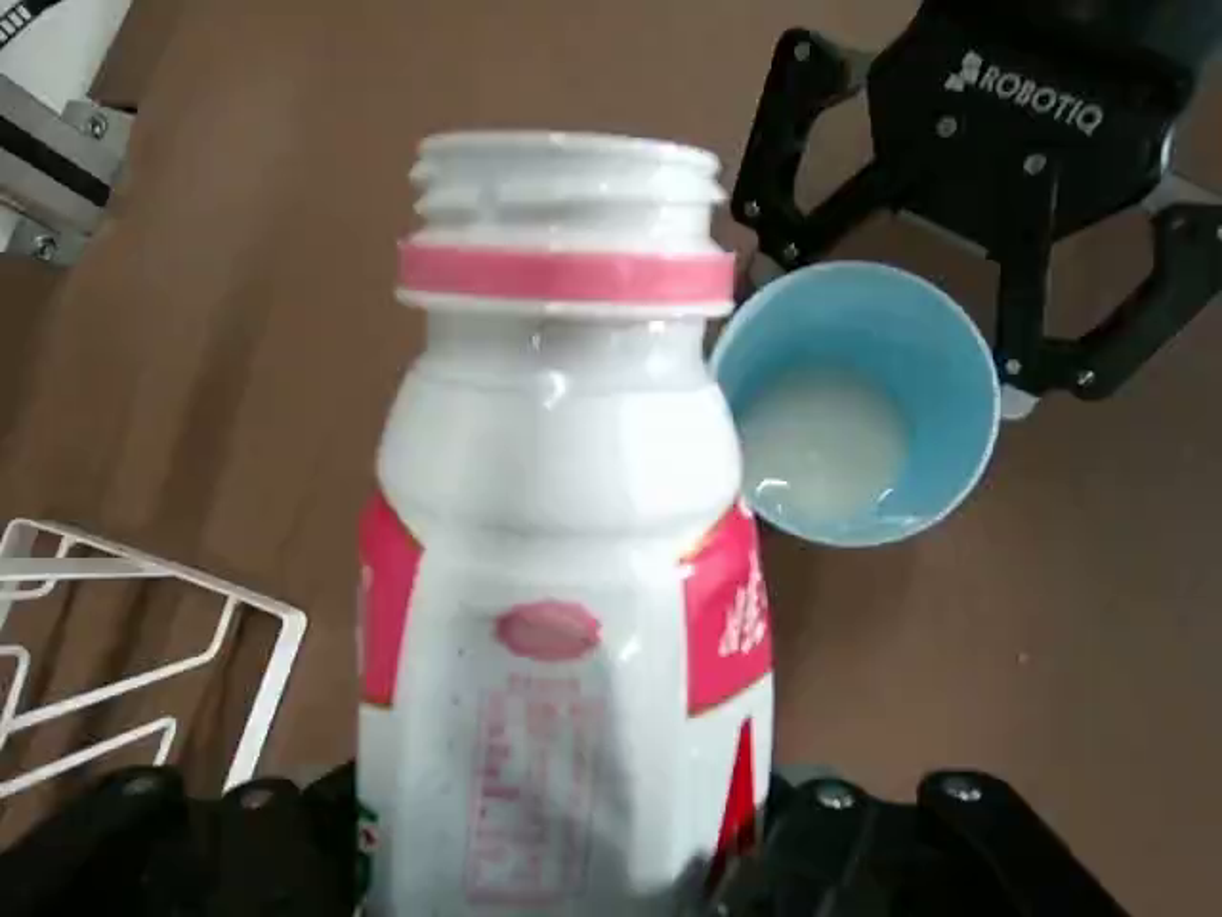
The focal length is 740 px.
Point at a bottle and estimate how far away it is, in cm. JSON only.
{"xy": [566, 518], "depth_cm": 7.5}
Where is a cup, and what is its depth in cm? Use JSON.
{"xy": [860, 402], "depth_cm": 26.1}
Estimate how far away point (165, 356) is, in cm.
31.5
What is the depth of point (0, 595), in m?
0.299
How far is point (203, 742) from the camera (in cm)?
28.8
